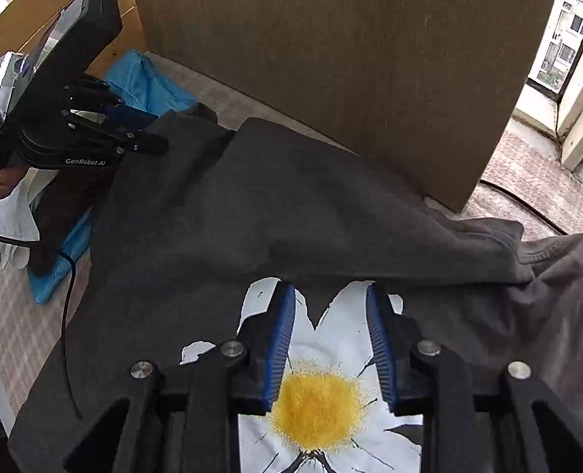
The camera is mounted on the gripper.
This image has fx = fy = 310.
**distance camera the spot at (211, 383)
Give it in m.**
0.067 m.

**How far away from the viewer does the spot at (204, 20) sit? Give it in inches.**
10.8 in.

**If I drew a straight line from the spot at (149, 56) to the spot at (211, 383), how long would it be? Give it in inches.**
20.3 in.

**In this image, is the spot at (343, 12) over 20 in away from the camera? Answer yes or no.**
No.

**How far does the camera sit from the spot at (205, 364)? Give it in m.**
0.074 m.

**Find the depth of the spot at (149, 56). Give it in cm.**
40.4 cm.

